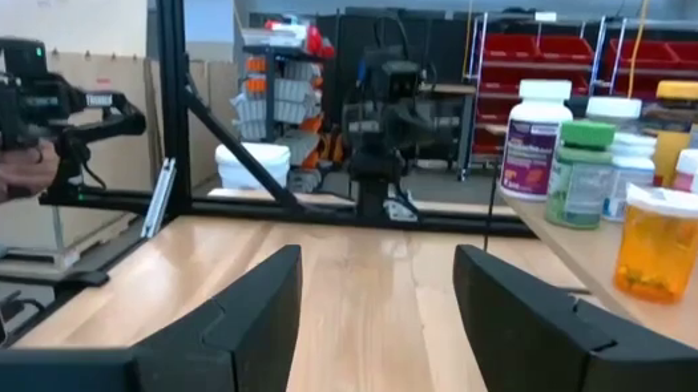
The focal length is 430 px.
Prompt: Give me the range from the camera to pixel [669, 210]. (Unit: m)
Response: Depth: 0.26 m.

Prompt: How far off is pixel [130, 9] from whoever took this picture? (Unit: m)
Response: Maybe 2.67 m.

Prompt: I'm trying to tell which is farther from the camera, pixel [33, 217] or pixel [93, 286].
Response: It would be pixel [33, 217].

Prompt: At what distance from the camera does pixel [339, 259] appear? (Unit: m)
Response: 0.65 m or so.

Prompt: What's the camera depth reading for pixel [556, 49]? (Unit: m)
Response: Roughly 4.23 m.

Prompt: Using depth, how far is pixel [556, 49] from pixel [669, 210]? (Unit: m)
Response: Around 4.61 m.

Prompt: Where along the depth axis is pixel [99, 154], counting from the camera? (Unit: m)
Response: Depth: 2.44 m.

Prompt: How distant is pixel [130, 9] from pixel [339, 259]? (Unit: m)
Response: I'd say 2.76 m.

